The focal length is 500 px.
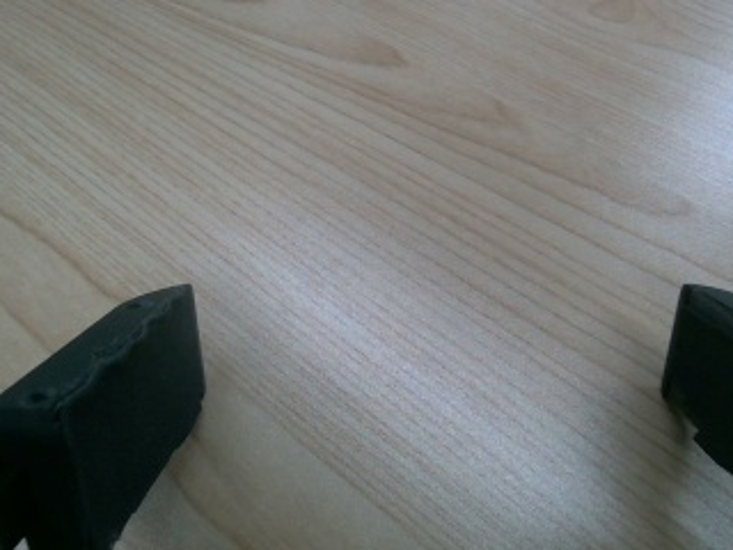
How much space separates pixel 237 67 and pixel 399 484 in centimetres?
11.5

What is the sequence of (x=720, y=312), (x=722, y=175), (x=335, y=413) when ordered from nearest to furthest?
(x=720, y=312) < (x=335, y=413) < (x=722, y=175)

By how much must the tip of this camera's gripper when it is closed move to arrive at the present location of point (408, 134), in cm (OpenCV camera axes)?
(-0.3, -4.2, 1.3)

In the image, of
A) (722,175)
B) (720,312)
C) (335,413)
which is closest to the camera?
(720,312)

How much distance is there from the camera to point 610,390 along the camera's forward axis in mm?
94

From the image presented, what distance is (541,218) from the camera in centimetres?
11.3

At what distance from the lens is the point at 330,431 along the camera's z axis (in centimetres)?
9.3

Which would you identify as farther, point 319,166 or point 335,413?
point 319,166

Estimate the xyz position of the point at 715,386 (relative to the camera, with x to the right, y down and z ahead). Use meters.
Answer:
(0.052, 0.017, 0.072)

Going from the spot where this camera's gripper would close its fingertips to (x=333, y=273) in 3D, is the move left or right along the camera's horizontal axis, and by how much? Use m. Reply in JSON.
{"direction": "left", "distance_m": 0.021}

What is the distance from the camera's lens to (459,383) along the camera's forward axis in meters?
0.10

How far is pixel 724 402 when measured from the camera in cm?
7.0

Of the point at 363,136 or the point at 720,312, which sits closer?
the point at 720,312

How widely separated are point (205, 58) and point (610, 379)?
0.431ft

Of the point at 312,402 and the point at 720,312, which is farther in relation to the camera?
the point at 312,402

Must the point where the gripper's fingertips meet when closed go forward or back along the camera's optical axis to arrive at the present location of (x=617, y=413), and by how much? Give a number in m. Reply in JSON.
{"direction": "back", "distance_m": 0.020}

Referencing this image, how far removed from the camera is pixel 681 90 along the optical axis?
0.13 m

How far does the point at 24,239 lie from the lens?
11.6 cm

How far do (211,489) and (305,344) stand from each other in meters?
0.03

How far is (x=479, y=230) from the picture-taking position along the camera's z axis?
4.40 inches

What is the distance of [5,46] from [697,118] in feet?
0.63

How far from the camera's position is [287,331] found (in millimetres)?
103

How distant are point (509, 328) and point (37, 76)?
0.465 feet

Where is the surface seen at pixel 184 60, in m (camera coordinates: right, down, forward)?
(-0.051, -0.060, 0.141)

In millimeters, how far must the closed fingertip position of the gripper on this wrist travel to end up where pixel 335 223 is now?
28

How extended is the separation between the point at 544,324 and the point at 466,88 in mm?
68

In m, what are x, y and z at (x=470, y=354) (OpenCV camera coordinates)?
(0.021, 0.016, 0.099)
